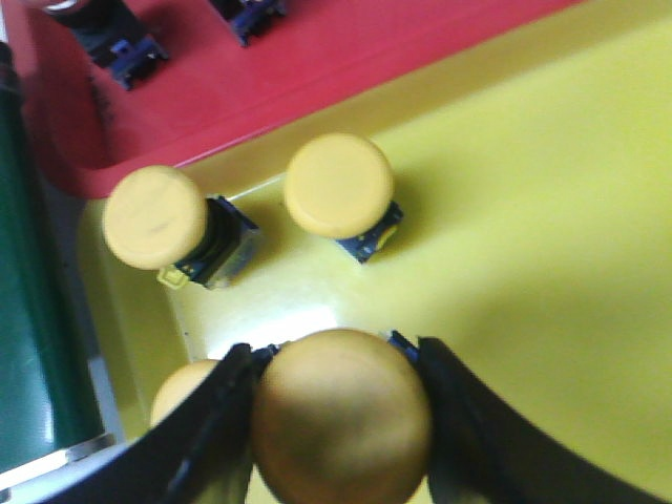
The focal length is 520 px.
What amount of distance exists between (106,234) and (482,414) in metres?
0.154

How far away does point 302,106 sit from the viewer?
23.4cm

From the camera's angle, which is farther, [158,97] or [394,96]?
[158,97]

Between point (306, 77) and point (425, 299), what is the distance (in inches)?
5.09

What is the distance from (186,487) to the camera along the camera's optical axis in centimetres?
6.4

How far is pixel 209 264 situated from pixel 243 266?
3.1cm

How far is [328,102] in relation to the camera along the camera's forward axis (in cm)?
23.3

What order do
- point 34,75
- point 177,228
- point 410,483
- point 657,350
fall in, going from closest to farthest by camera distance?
point 410,483, point 177,228, point 657,350, point 34,75

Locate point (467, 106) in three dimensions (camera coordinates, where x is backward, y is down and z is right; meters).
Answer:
(-0.257, -0.066, 0.067)

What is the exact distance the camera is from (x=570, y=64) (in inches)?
9.96

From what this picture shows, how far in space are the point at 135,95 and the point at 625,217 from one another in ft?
0.827

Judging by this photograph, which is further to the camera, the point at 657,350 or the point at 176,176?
the point at 657,350

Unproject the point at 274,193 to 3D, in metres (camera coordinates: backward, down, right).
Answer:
(-0.262, -0.023, -0.029)

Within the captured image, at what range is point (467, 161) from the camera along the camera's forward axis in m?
0.252

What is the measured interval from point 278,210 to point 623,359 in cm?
17.1

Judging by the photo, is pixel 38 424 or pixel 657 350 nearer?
pixel 38 424

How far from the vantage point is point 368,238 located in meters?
0.210

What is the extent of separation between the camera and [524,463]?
68 millimetres

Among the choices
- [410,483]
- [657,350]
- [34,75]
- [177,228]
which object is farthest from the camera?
[34,75]

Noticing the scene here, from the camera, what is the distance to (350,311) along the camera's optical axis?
248mm

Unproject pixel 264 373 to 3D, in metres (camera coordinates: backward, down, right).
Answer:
(-0.105, 0.027, -0.014)

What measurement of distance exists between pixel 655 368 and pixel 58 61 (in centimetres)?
32.1

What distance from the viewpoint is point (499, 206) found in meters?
0.246
